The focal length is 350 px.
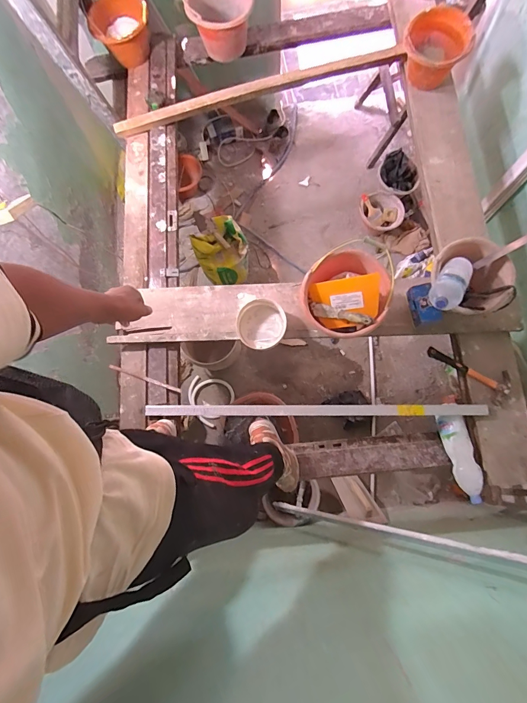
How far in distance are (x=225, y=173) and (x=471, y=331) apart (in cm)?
181.9

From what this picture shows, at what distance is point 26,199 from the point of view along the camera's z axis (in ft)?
4.06

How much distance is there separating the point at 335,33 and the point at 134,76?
947 millimetres

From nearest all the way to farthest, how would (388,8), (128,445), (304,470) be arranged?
1. (128,445)
2. (304,470)
3. (388,8)

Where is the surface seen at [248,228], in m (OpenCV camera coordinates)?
(-0.092, -0.777, 2.239)

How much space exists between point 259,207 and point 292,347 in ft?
3.12

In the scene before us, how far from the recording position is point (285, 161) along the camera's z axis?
2.33 m

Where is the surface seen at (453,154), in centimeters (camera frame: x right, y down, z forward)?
(75.8, -78.4, 141.3)

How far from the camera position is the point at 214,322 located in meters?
1.31

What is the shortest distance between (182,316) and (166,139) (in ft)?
2.65

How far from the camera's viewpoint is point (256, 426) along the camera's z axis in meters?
1.18

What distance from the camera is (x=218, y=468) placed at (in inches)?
26.92

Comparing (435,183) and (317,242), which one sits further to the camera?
(317,242)

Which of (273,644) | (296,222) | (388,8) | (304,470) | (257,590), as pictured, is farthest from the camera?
(296,222)

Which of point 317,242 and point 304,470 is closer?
point 304,470

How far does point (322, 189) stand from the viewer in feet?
7.58

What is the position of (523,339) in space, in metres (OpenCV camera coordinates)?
(1.142, -0.051, 1.547)

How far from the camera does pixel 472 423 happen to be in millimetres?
1211

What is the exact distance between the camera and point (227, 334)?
1.30 metres

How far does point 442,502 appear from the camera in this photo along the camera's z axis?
184.9 cm

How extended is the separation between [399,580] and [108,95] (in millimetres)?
2350

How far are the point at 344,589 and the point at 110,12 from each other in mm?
2414

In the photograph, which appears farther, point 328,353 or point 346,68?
point 328,353
